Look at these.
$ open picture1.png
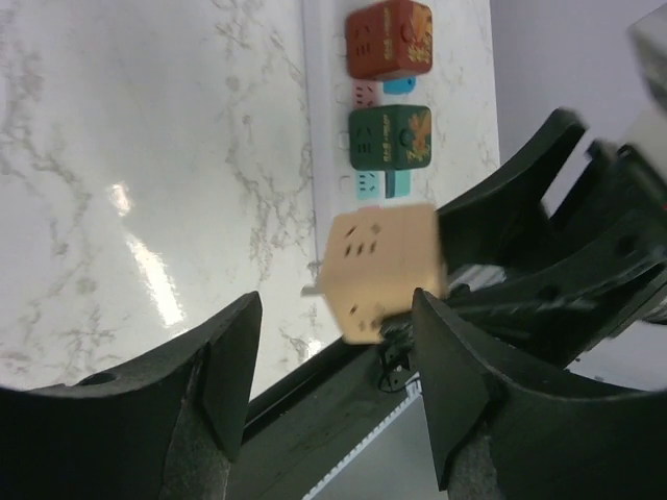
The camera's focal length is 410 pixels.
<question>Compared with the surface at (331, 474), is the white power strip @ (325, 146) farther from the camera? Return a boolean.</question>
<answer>False</answer>
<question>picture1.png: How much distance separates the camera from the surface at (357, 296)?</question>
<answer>Roughly 7.8 in.</answer>
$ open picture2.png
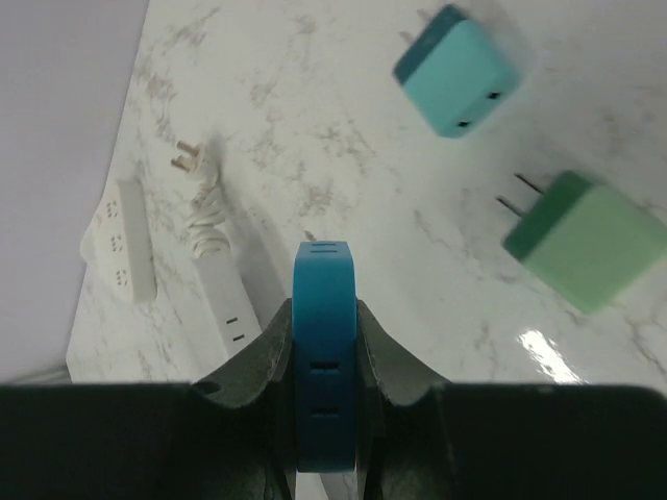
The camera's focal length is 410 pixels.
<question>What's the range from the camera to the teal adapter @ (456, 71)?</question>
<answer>Roughly 7.1 in.</answer>
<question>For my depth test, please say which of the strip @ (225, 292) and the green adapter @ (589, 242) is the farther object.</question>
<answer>The strip.</answer>
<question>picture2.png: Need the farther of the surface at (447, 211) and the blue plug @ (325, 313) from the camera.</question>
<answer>The surface at (447, 211).</answer>
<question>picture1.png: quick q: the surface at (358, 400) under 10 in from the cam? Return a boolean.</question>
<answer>False</answer>
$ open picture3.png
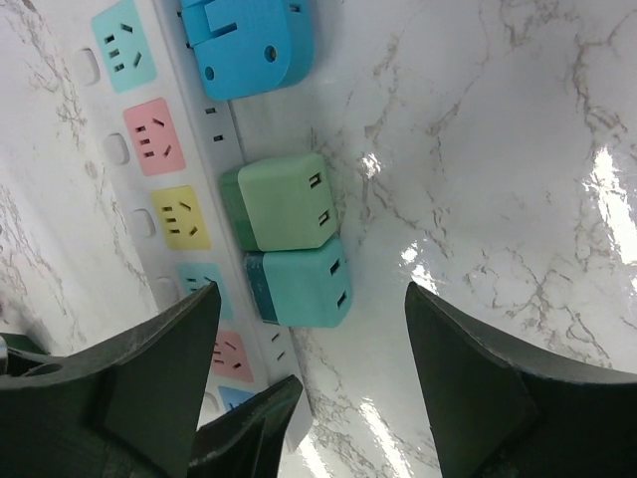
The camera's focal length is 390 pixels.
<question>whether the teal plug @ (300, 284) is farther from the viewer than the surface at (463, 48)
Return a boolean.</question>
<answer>True</answer>
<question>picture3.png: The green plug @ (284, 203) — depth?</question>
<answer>Roughly 6.8 in.</answer>
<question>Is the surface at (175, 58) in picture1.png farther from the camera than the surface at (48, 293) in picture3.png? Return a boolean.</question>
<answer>False</answer>
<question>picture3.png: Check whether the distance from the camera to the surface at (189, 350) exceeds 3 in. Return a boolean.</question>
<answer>True</answer>
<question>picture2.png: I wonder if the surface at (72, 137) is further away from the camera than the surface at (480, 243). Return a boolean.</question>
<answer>True</answer>
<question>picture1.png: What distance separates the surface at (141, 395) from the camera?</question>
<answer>Roughly 2.6 in.</answer>
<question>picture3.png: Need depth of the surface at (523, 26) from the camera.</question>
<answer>Roughly 5.2 in.</answer>
